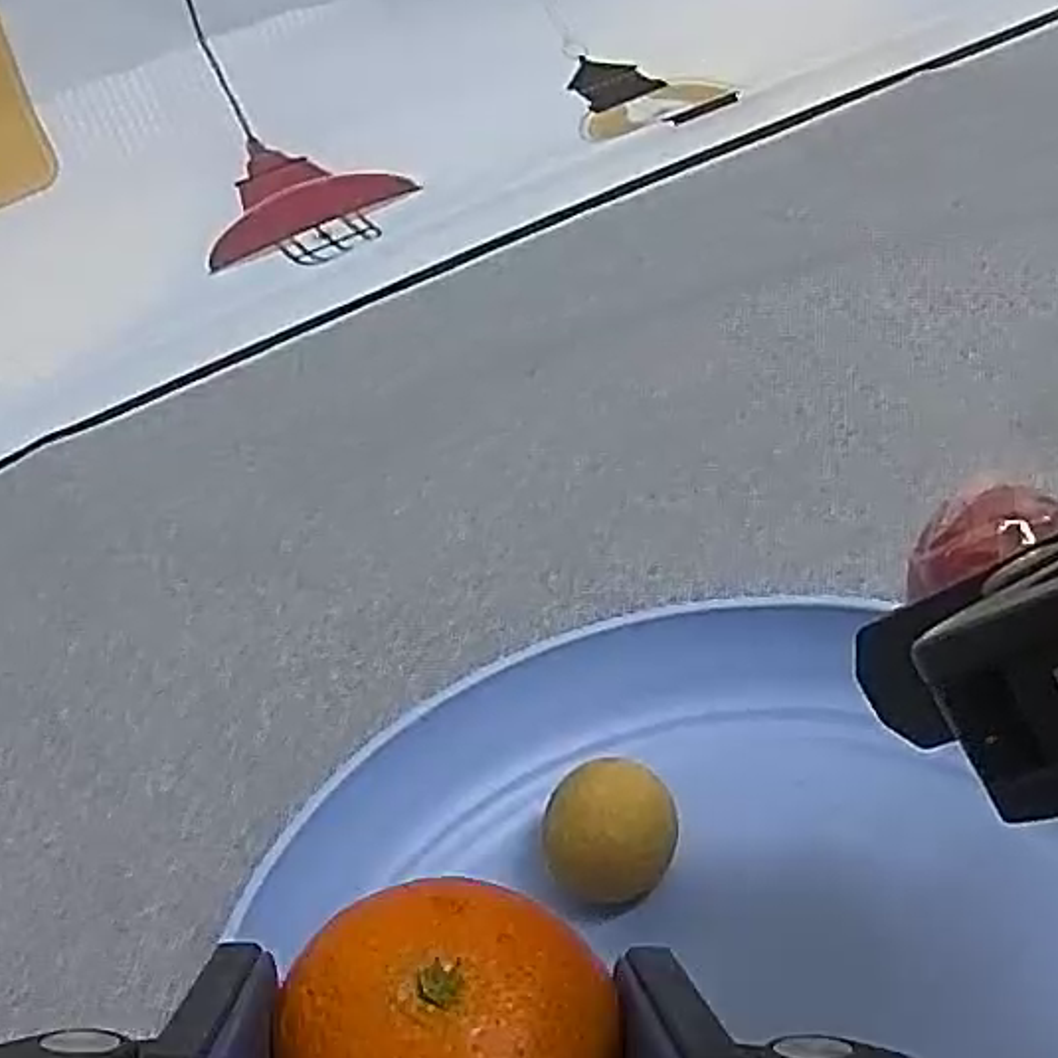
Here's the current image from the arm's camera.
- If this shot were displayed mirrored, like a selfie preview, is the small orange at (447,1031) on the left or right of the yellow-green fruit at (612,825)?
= right
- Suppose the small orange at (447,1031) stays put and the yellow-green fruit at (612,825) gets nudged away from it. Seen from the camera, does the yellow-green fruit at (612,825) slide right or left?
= right
